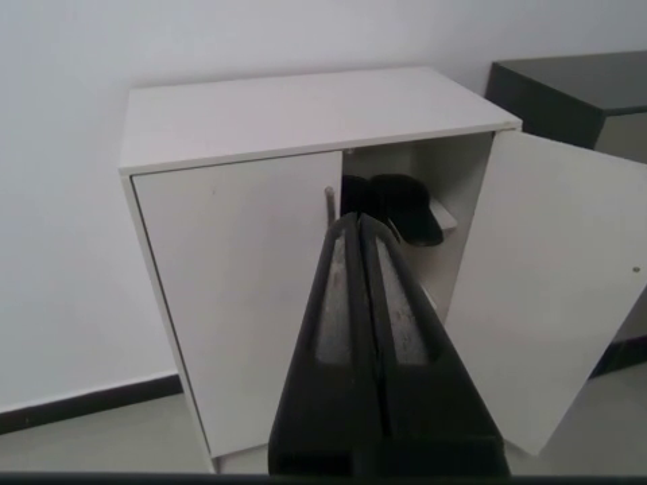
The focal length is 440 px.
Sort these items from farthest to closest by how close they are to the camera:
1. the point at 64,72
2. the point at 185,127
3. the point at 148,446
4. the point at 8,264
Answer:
the point at 148,446 > the point at 8,264 > the point at 64,72 > the point at 185,127

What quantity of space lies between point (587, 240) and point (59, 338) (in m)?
0.936

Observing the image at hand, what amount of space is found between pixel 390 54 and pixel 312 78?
15.1cm

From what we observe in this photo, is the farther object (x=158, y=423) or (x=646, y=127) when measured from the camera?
(x=158, y=423)

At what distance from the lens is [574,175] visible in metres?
0.542

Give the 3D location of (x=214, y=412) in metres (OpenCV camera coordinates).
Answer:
(-0.174, 0.273, 0.707)

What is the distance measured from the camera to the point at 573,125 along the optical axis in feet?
2.139

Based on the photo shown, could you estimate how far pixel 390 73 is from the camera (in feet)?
2.342

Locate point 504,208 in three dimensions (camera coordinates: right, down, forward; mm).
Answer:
(252, -48, 619)

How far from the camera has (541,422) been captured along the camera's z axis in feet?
2.601

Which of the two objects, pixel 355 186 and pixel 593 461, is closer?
pixel 355 186

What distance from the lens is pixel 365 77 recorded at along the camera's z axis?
2.282ft

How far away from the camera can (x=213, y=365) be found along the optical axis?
0.637m

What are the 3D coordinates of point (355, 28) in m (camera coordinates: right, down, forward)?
(0.049, -0.331, 0.692)

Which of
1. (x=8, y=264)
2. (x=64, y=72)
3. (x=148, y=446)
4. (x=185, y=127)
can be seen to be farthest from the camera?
(x=148, y=446)

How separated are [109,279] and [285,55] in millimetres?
512

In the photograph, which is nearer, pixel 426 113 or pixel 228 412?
pixel 426 113

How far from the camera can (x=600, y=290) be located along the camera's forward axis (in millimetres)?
604

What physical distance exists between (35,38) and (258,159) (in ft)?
1.221

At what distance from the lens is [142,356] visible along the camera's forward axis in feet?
3.164

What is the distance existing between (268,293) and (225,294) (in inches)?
2.25

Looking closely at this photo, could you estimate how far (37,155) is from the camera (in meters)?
0.664

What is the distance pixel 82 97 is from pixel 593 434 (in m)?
1.328
